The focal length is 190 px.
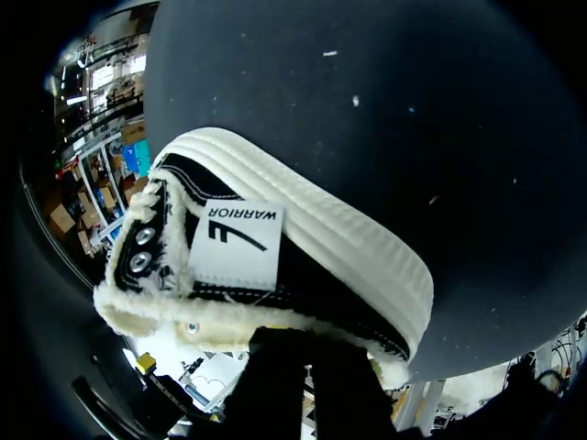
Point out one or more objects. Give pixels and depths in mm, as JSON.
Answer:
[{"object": "shoe", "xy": [348, 258], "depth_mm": 72}]

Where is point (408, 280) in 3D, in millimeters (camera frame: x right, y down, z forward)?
(43, 19, 71)

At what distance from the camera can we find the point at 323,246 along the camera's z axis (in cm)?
7.4

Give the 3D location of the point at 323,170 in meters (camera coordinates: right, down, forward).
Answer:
(0.008, -0.030, 0.089)

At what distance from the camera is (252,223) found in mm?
73

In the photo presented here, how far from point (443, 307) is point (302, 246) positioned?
8.5 centimetres

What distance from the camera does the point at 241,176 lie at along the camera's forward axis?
0.292 ft

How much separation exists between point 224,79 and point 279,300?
14.0 centimetres

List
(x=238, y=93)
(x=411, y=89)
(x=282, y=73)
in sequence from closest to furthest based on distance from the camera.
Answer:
1. (x=411, y=89)
2. (x=282, y=73)
3. (x=238, y=93)

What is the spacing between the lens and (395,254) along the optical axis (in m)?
0.08

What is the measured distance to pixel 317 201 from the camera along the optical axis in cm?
8.7

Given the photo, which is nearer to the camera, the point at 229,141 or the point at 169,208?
the point at 169,208

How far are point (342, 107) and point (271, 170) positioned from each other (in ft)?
0.16

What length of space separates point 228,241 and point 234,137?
7.8 centimetres

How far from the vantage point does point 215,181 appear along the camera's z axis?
89 mm

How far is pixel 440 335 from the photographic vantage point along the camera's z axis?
89 mm

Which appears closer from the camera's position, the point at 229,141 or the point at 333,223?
the point at 333,223

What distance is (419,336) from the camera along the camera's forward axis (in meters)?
0.07
